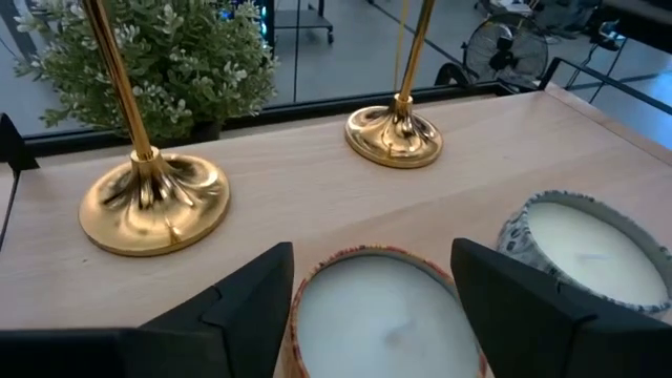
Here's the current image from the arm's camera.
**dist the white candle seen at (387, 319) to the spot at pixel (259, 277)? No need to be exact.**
That's roughly 50 mm.

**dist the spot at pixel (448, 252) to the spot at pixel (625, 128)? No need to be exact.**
That's roughly 234 mm.

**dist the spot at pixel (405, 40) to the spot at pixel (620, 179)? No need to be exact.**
That's roughly 3405 mm.

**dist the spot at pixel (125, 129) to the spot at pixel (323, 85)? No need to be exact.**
That's roughly 2239 mm.

